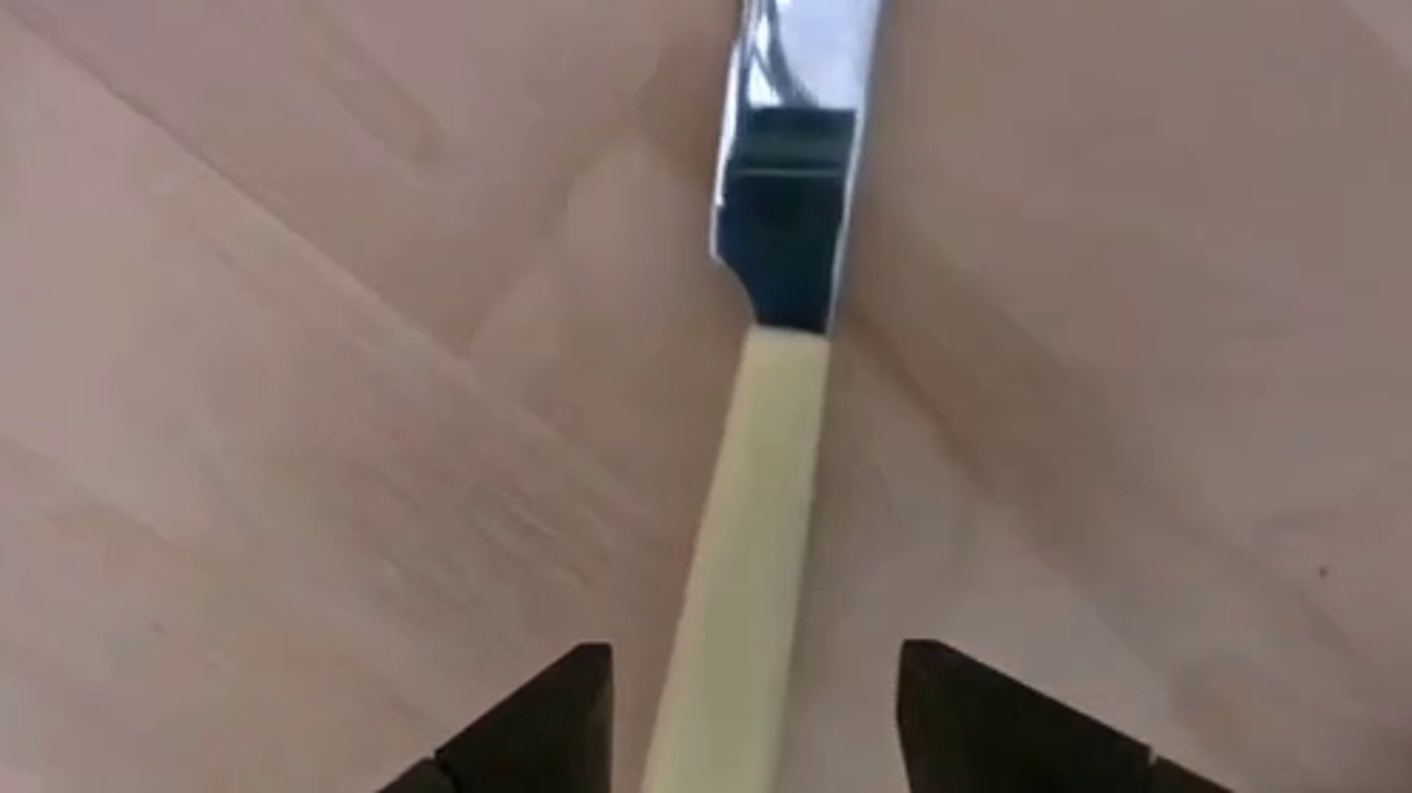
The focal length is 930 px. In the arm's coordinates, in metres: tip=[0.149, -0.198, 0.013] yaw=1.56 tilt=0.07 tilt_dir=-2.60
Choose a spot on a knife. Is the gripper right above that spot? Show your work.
Knife: at (745, 574)
Where the gripper would land: (746, 627)
Error right in the picture: about 0.000 m
Error up in the picture: about 0.008 m
Picture right, in the arm's axes = (cos(yaw), sin(yaw)) = (cos(1.56), sin(1.56)) = (0.011, 1.000)
Picture up, in the arm's axes = (-sin(yaw), cos(yaw)) = (-1.000, 0.011)
Move = error right * picture right + error up * picture up = 0.000 * (0.011, 1.000) + 0.008 * (-1.000, 0.011) = (-0.008, 0.000) m
Target = tip + move = (0.149, -0.198) + (-0.008, 0.000) = (0.141, -0.198) m
Length of the move = sqrt((-0.008)^2 + 0.000^2) = 0.008 m
Lined up (within 0.02 m)? 0.008 < 0.02, so yes
